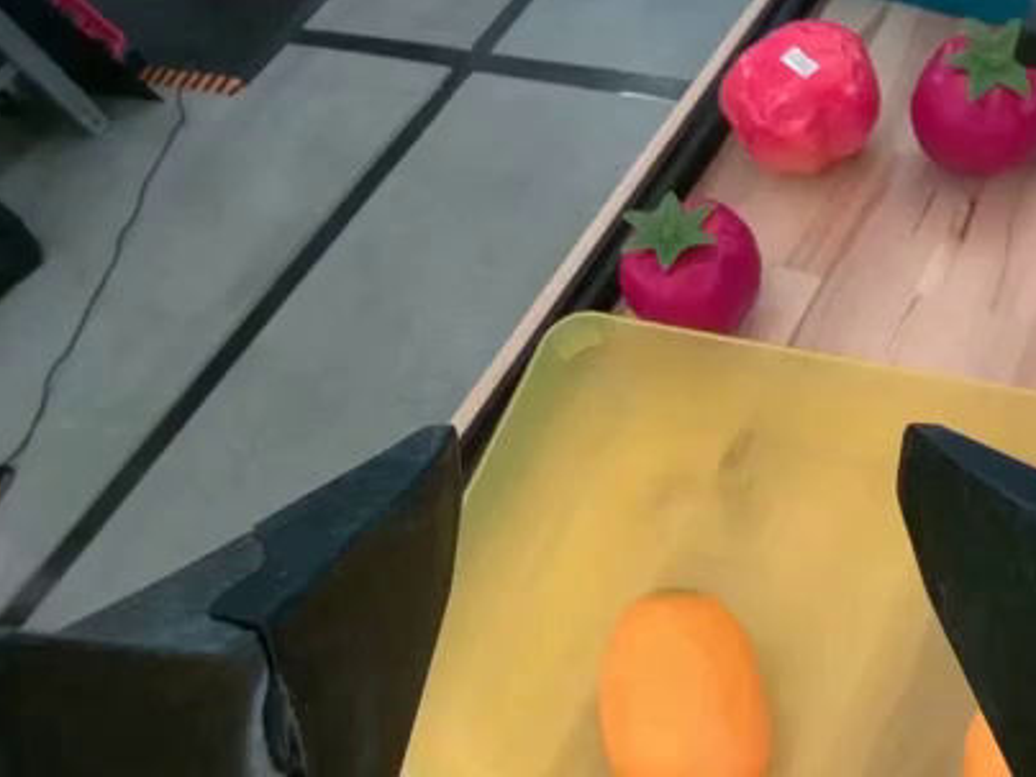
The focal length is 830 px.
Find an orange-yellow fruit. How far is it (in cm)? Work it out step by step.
Pixel: (683, 696)
Edges: (601, 683), (760, 683)
Span in the image = 760 - 601 = 159 px
Real span ≈ 5.4 cm
Distance = focal length * real span / span in the image = 830 * 5.4 / 159 = 28.2 cm
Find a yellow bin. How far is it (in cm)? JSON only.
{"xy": [688, 467], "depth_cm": 37.5}
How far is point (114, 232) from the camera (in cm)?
219.0
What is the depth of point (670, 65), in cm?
187.9
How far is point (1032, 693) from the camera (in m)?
0.08
